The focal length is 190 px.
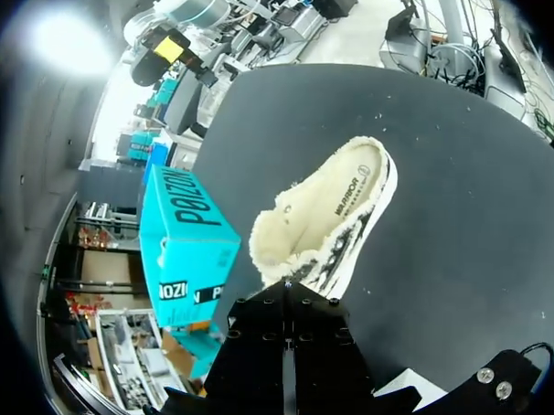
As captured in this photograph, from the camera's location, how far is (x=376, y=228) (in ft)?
0.707

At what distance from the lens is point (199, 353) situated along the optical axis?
1120mm

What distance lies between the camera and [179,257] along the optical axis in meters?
0.304

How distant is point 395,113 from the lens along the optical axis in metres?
0.208

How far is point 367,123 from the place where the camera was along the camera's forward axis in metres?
0.237

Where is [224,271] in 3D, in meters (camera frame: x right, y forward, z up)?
(-0.116, 0.396, -0.140)

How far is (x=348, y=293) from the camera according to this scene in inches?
8.89

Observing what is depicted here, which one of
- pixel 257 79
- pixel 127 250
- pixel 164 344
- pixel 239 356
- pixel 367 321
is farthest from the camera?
pixel 127 250

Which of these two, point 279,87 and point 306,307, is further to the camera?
point 279,87

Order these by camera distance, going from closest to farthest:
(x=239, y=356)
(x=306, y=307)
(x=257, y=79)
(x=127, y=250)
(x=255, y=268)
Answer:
(x=239, y=356)
(x=306, y=307)
(x=255, y=268)
(x=257, y=79)
(x=127, y=250)

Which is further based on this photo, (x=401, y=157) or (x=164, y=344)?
(x=164, y=344)

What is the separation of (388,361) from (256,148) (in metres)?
0.451

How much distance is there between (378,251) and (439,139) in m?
0.166

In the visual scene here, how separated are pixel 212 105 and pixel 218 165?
273.7cm

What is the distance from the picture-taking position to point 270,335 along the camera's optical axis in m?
0.066

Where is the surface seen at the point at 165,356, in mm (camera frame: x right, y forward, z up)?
(-972, 1064, -1238)

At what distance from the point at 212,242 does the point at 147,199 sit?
1.350 ft

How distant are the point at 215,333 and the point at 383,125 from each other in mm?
1815

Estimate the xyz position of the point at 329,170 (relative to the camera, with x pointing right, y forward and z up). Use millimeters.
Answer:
(59, 209, 42)

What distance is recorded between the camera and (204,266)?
35.0cm

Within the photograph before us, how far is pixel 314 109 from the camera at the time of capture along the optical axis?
30.8cm

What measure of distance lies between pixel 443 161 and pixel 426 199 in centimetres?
5.5

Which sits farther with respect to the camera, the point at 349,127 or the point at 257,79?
the point at 257,79
